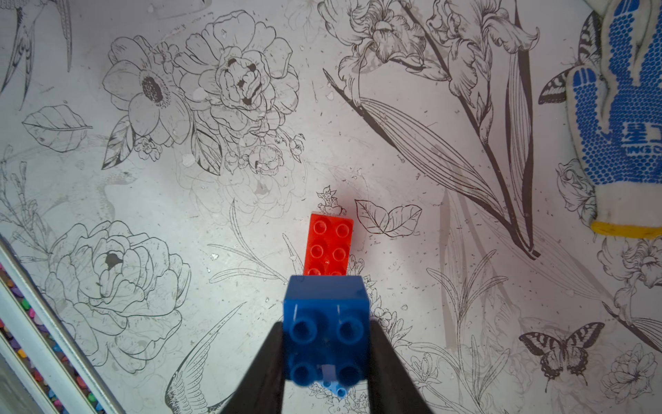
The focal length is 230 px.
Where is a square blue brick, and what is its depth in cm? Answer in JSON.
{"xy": [327, 302], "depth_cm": 8.0}
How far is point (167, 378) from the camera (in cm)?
22.8
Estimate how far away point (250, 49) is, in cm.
21.2
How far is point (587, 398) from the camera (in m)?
0.250
